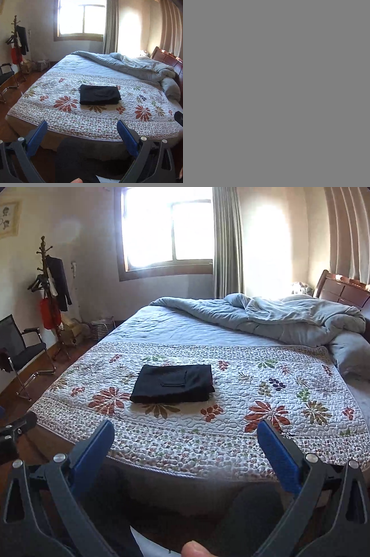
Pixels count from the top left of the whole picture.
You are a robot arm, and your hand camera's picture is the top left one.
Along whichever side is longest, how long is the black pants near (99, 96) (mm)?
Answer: about 317 millimeters
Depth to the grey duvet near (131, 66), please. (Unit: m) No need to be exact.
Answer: about 1.07 meters
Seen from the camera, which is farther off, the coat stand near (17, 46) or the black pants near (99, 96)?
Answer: the coat stand
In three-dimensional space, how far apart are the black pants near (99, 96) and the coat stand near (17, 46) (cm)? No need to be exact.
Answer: about 214 centimeters
